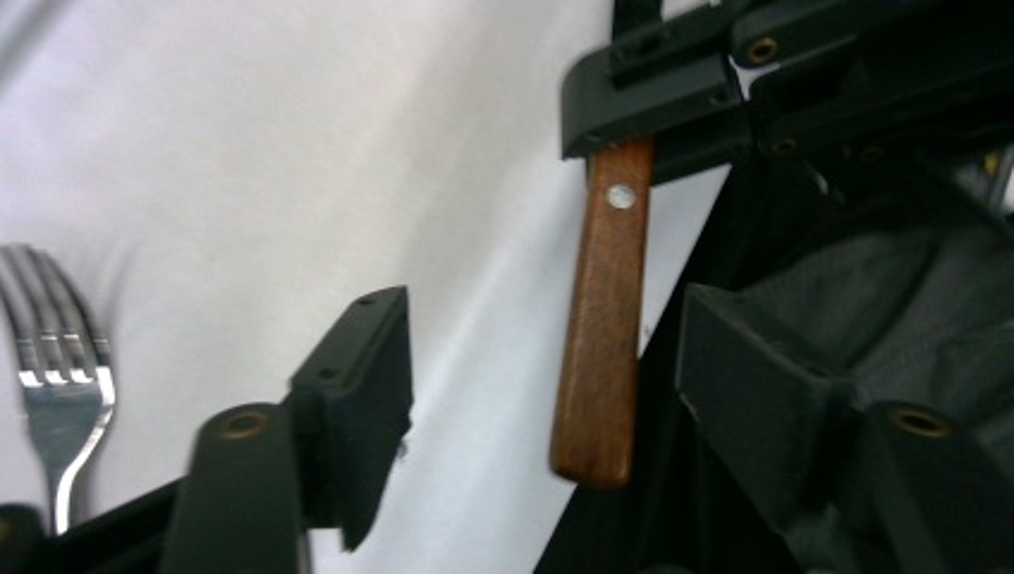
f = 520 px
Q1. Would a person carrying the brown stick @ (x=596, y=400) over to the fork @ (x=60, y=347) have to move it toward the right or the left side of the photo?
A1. left

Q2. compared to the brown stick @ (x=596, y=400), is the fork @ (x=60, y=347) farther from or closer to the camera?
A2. farther

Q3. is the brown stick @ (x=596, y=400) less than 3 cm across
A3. Yep.

